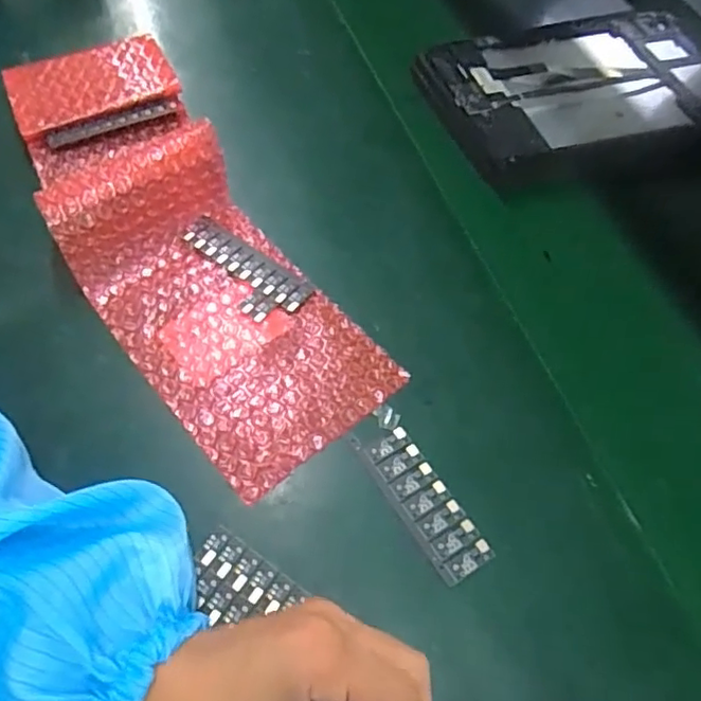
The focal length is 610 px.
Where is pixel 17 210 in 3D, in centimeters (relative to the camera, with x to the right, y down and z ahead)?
(-23.3, -9.8, 41.7)

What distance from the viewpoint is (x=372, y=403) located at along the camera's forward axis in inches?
13.93

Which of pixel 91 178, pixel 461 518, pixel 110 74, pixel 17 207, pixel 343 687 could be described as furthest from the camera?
pixel 110 74

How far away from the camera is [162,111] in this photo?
461 millimetres

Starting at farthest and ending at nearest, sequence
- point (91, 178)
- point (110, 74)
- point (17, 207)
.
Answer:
point (110, 74)
point (17, 207)
point (91, 178)

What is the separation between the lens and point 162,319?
1.226 feet

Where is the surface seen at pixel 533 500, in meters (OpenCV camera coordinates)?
(0.097, 0.080, 0.333)

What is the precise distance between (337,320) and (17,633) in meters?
0.231

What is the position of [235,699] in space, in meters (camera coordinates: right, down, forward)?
(-0.040, 0.122, 0.214)

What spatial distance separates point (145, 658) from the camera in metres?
0.228

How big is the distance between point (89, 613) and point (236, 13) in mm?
546

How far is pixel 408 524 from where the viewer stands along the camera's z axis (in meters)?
0.321

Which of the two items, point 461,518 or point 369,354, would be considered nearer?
point 461,518

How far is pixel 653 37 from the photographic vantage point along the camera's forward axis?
1.802 ft

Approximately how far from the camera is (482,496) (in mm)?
332

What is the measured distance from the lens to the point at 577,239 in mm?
533

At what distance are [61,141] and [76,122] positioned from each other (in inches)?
0.71

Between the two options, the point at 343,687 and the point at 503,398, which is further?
the point at 503,398

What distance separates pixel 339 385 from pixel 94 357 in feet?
0.484

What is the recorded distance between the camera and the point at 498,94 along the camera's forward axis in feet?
1.596

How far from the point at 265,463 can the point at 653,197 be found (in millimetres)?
371

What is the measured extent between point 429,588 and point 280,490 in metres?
0.089

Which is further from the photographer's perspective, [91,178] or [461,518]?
[91,178]
